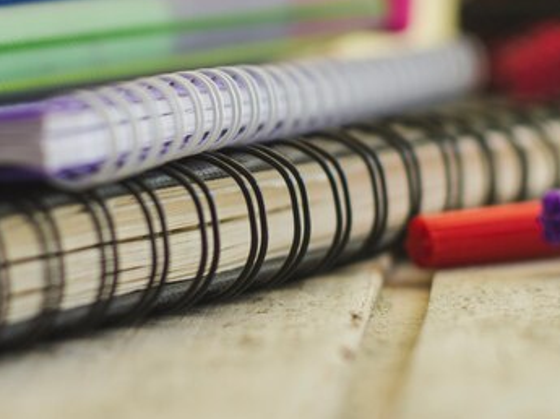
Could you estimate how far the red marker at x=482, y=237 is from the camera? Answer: approximately 14.1 inches
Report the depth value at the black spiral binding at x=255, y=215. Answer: approximately 12.9 inches
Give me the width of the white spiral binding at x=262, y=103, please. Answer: approximately 0.5 inches
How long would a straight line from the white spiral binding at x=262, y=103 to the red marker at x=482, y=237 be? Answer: approximately 2.0 inches
